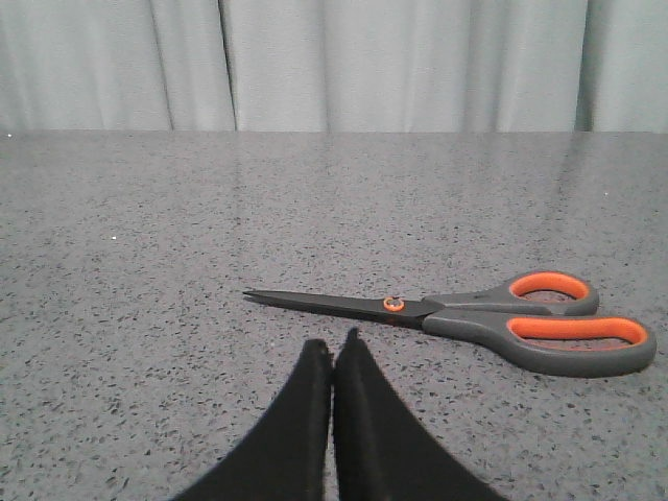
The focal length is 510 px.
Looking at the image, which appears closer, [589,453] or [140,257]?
[589,453]

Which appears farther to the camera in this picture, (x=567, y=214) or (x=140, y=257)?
(x=567, y=214)

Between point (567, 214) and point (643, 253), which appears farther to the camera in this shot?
point (567, 214)

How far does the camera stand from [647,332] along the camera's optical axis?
0.24m

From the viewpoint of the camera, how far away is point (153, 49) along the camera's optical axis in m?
0.55

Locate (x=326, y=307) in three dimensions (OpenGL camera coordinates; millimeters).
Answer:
(-4, -40, -265)

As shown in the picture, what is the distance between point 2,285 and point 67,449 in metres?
0.14

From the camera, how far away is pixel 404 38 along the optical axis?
1.830 feet

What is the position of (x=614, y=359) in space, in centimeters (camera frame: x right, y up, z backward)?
(12.3, -5.7, -22.9)

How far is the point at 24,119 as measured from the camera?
1.909ft

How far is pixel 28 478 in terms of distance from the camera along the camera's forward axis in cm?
17.9

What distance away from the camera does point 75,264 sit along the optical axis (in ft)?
1.02

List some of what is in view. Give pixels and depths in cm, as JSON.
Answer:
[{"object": "scissors", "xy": [492, 318], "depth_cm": 25.0}]

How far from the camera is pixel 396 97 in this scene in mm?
592

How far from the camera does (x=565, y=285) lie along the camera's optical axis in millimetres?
287

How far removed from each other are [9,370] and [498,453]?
0.21 m

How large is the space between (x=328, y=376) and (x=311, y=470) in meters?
0.03

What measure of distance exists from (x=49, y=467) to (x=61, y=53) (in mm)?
493
